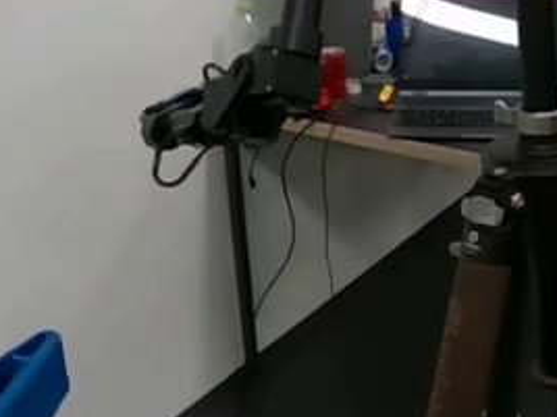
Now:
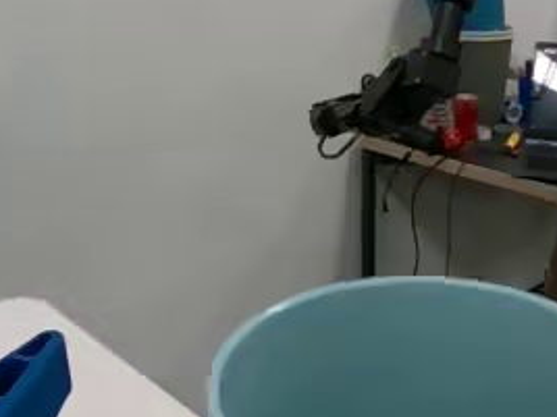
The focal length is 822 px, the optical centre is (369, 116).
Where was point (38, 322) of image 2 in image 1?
out of view
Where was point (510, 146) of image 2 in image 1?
[383, 101]
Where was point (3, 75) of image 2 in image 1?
out of view
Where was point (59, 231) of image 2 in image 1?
out of view
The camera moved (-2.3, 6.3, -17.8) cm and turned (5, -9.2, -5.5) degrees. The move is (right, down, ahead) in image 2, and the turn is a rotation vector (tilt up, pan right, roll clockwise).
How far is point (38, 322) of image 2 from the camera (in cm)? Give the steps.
Same point in image 1: out of view, so can't triangulate
Depth by eye ≈ 79.0 cm
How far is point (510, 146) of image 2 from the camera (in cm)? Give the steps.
Same point in image 1: (383, 101)
Lens distortion: small
With the camera's turn undone = (383, 101) rotated by (-5, 9.2, 5.5) degrees = (515, 181)
Parallax in y = 181 - 146 = 35 px
Pixels from centre = 181 - 116 = 65 px
Depth = (focal length · move down - pixels from centre · move ahead) / parallax = (822 · 6.3 - 65 · (-17.8)) / 35 = (5178.6 - (-1157)) / 35 = 6335.6 / 35 = 181.0 cm
